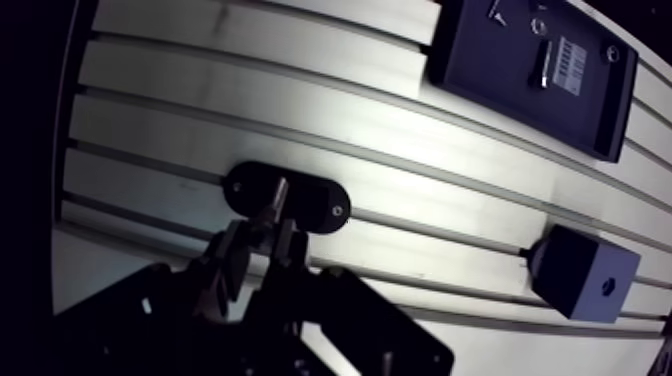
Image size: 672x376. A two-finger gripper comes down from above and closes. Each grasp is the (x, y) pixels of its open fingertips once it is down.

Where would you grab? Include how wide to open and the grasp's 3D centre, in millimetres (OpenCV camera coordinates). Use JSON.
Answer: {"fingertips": [[556, 314], [593, 230]], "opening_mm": 89, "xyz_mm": [234, 72, 308]}

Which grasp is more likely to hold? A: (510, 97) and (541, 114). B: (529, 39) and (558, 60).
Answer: B

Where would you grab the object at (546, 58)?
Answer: [[529, 57], [556, 74]]

